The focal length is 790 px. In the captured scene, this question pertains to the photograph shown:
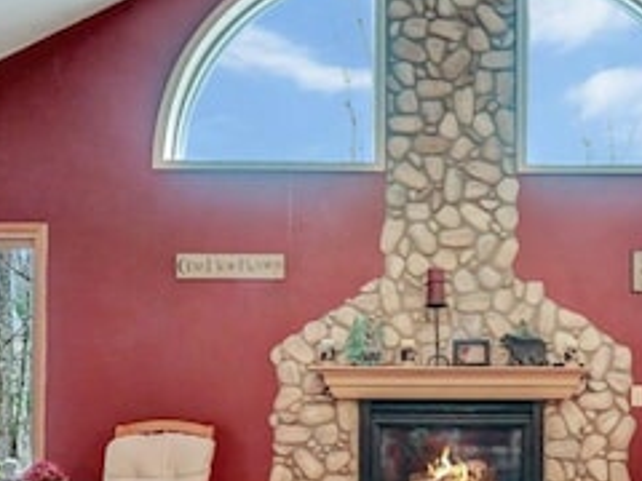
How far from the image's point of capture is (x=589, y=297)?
4.43 m

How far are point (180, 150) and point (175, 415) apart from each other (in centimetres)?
157

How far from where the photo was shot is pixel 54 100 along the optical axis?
4977 mm

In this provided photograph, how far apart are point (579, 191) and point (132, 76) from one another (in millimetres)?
2709

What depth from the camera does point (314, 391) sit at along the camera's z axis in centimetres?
456

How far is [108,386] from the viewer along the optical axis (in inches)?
186

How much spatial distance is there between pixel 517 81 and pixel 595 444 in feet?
7.22

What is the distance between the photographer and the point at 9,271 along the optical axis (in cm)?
497

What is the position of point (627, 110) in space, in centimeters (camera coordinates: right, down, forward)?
(187, -78, 465)

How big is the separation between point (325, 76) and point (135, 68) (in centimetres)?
110

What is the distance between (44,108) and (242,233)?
1360mm

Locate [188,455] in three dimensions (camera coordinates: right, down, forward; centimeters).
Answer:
(-71, 121, 439)

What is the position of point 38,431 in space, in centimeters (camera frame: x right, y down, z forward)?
(-160, 113, 475)

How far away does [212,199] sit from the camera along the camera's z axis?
15.7ft

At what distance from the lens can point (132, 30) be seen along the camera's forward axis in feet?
16.4

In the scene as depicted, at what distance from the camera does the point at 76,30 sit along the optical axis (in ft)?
16.5

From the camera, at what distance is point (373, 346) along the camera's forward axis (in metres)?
4.52

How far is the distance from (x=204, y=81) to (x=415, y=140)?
133 centimetres
